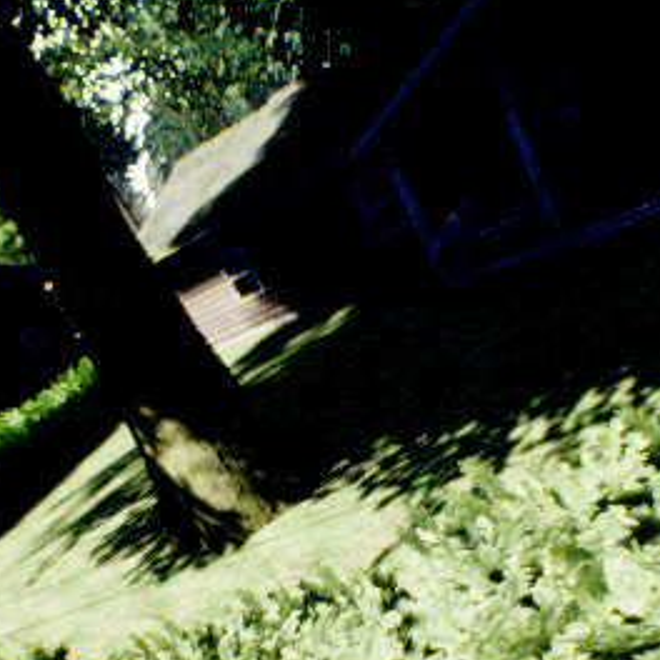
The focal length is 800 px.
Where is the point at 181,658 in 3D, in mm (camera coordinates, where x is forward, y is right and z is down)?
(6717, -1340, 2954)

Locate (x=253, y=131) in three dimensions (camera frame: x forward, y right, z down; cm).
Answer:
(2760, -253, -612)

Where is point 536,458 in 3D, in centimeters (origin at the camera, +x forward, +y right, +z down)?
(905, 233, 151)

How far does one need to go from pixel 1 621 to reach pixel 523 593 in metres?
10.6

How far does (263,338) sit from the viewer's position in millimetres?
24760

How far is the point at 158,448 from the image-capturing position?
10840 mm

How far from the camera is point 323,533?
32.3ft

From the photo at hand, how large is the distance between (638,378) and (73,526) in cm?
1141

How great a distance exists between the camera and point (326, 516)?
10.3m

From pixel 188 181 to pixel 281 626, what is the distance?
23.2 metres

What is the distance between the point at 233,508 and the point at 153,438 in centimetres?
147

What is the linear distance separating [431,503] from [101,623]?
16.6 feet

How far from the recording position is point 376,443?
39.1ft

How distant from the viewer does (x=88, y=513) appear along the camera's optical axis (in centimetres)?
1621

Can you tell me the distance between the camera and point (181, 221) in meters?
25.5

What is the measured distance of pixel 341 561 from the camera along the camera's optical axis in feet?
29.3

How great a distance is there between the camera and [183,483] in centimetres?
1087
